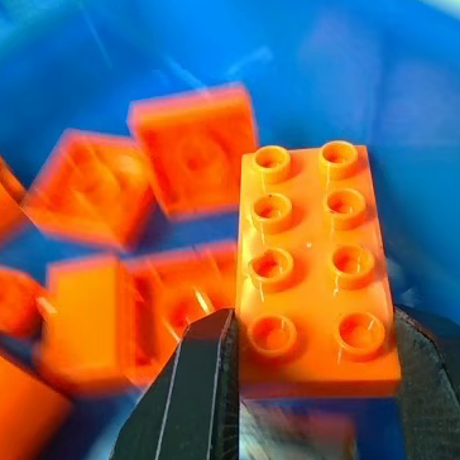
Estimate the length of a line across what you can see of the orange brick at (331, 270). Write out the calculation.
Physical size ≈ 2.9 cm
Opposite edges: (238, 276), (384, 267)
Size in pixels = √((384 − 238)² + (276 − 267)²) = 146 px
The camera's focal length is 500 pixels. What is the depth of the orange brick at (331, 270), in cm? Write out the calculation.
Distance from the camera = focal length × physical size ÷ size in pixels = 500 × 2.9 ÷ 146 = 9.9 cm
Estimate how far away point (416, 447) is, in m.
0.079
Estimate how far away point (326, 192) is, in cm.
11.1
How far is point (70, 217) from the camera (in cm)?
14.7
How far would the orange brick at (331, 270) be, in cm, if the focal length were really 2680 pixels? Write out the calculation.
Distance from the camera = focal length × physical size ÷ size in pixels = 2680 × 2.9 ÷ 146 = 53.2 cm
